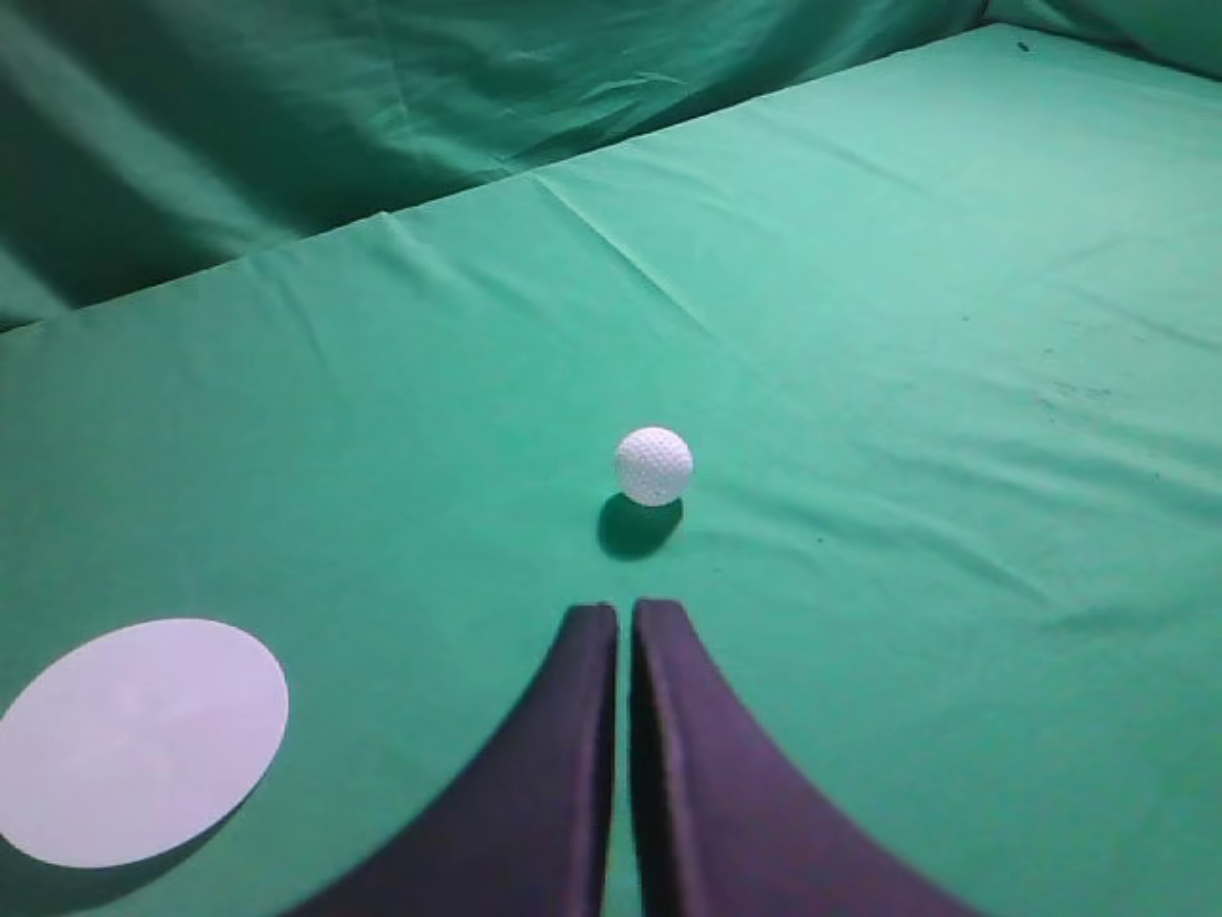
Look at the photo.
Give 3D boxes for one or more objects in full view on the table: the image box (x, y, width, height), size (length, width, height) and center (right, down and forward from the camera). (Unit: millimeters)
1. white golf ball: [615, 428, 78, 78]; [35, 25, 41]; [22, 11, 462] mm

